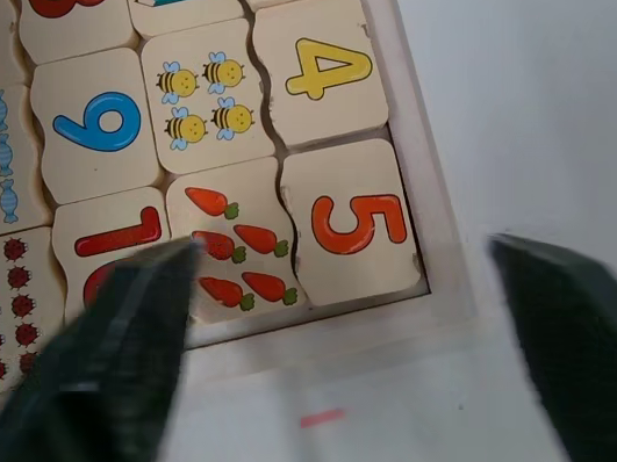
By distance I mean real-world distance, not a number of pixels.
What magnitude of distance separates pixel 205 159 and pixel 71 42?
1.78 inches

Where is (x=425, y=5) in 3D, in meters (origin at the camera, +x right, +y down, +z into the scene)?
(0.029, -0.057, 0.113)

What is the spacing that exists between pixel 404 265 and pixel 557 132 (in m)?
0.050

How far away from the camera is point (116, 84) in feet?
0.358

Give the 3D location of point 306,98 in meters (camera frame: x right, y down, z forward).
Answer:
(-0.001, -0.032, 0.109)

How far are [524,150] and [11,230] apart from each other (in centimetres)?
12.7

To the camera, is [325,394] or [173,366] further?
[325,394]

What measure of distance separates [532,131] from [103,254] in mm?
108

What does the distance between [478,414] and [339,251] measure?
0.169 feet

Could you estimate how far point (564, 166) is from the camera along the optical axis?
111mm

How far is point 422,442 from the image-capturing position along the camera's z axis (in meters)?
0.110

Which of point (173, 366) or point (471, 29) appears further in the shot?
point (471, 29)

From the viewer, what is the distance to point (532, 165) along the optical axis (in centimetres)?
11.1

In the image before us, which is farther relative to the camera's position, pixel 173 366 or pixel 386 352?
pixel 386 352

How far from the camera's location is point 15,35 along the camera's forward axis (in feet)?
0.362

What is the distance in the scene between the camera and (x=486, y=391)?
0.110 meters

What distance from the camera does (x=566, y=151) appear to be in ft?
0.366

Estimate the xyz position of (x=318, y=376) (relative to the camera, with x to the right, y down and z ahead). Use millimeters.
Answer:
(2, 35, 110)

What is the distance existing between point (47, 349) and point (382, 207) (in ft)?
0.245

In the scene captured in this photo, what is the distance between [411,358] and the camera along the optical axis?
0.362ft

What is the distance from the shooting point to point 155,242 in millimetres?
107
